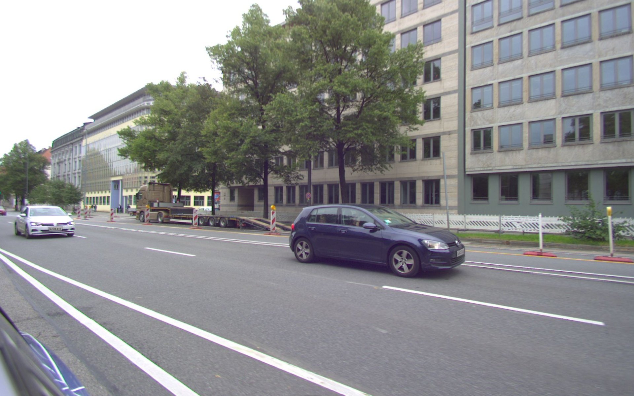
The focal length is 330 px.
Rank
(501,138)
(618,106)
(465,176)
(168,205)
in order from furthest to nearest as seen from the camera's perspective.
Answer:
(168,205)
(465,176)
(501,138)
(618,106)

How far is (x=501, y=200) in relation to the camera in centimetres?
2304

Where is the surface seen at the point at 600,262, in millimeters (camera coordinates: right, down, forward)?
(7756, 1708, 8856)

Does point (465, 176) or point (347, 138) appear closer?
point (347, 138)

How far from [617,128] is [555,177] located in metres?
4.77

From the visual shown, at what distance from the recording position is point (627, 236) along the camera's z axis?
14168 mm

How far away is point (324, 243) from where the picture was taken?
777 cm

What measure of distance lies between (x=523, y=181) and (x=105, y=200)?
8012cm

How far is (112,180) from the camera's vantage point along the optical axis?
7229cm

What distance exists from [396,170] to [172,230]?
1807cm

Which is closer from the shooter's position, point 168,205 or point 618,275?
point 618,275

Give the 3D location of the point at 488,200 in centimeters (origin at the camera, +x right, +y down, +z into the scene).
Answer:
(1263, 25, 2363)

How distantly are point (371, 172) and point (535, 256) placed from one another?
1992 cm

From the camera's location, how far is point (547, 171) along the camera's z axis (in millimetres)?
21397

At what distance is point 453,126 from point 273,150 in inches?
573

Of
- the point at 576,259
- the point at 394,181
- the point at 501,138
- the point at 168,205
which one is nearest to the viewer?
the point at 576,259

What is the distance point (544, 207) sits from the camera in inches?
841

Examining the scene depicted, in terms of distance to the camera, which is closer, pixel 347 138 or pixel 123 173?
pixel 347 138

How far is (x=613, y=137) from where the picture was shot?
76.8 feet

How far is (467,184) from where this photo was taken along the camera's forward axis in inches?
960

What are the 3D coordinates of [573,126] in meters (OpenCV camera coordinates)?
(18.71, -4.94, 23.61)

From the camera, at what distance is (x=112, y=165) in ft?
237

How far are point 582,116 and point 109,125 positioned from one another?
84498mm
